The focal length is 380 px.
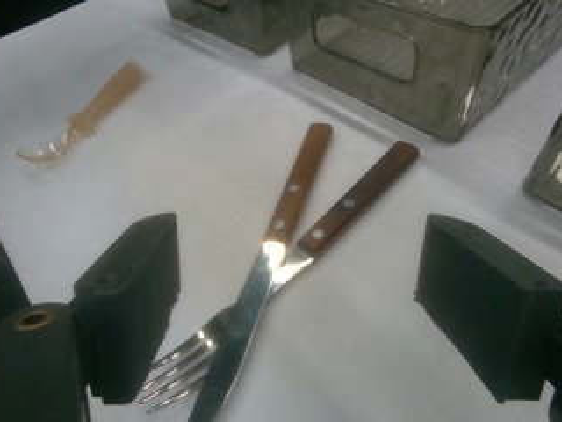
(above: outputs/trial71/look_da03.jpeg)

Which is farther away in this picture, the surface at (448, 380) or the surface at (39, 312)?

the surface at (448, 380)

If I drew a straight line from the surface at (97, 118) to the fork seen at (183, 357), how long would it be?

about 22.2cm

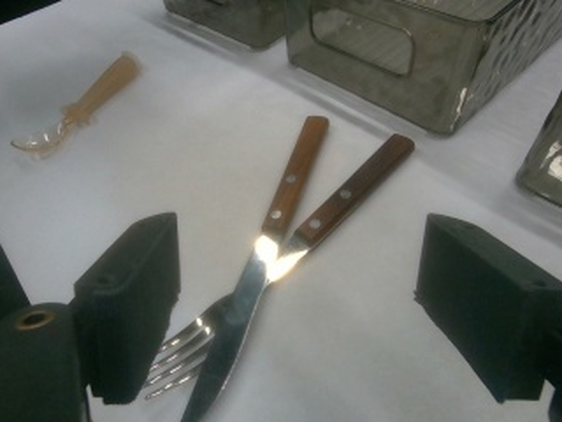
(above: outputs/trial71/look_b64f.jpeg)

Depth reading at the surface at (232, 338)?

about 17.4cm

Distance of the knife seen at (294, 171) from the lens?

about 23.2cm

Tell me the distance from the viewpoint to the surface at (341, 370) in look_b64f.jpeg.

about 17.0cm

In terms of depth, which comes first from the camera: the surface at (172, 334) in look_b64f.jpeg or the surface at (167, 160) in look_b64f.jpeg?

the surface at (172, 334) in look_b64f.jpeg

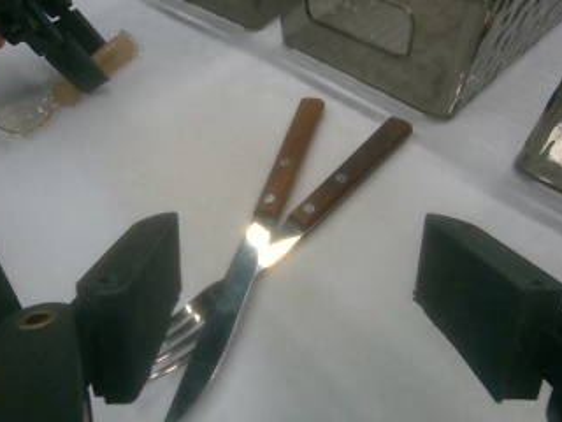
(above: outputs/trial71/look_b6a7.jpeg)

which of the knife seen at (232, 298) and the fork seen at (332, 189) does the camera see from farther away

the fork

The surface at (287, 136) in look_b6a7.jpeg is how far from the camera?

about 23.5cm

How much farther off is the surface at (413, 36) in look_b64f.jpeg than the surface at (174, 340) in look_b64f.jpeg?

about 3.4cm

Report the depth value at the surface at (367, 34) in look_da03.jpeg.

about 23.8cm

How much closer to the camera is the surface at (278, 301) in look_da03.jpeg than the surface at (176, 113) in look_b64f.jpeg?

9.9cm

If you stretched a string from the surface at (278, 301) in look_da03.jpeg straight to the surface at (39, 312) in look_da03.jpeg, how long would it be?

about 14.1cm

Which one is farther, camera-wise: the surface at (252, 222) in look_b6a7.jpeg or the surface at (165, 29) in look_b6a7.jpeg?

the surface at (165, 29) in look_b6a7.jpeg

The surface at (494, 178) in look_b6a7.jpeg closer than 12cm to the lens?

nope

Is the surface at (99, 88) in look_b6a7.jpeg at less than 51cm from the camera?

yep

